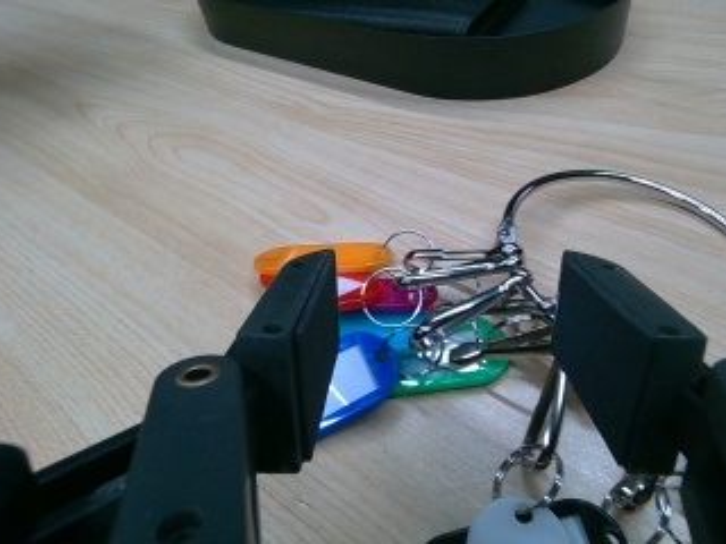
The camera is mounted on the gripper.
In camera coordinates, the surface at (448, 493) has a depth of 11.7 centimeters.
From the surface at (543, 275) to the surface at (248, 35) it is 24.6 centimeters.
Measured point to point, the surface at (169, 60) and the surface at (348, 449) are 29.1 centimeters apart.
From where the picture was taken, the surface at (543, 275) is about 15.6 centimeters away.
